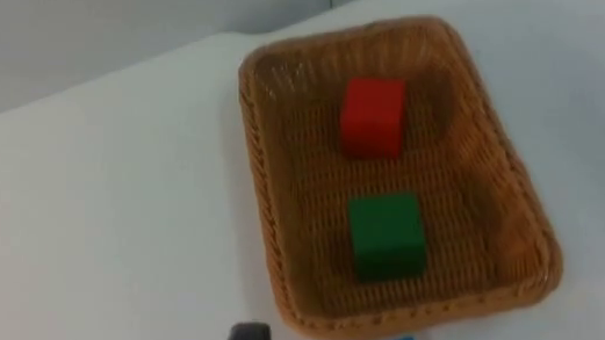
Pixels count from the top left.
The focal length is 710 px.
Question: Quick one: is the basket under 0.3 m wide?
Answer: Yes

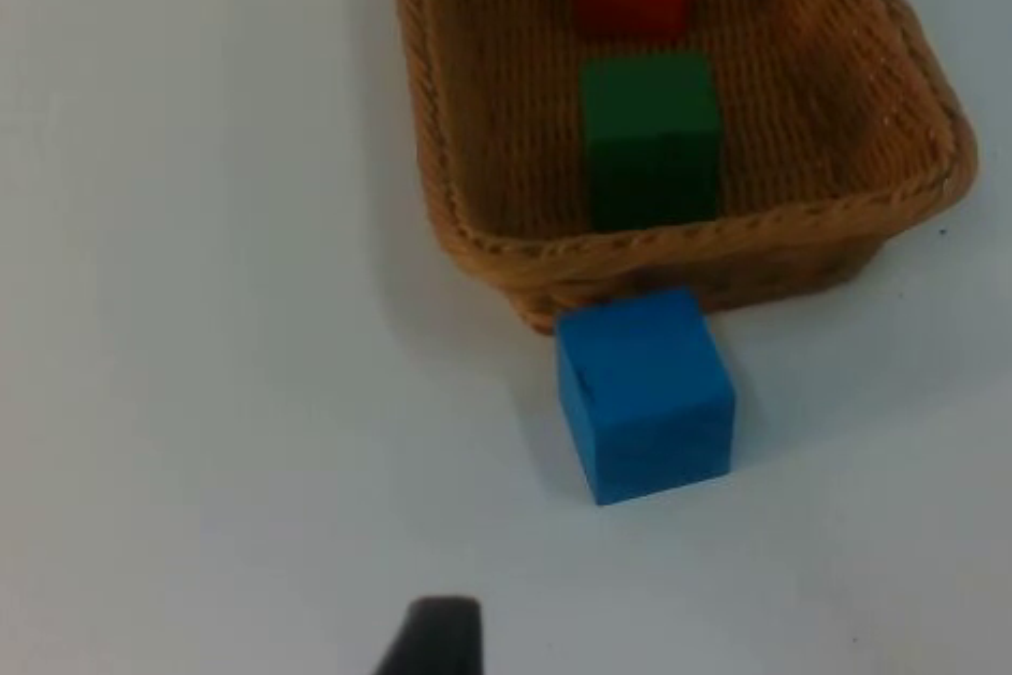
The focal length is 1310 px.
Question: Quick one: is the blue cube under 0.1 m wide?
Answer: Yes

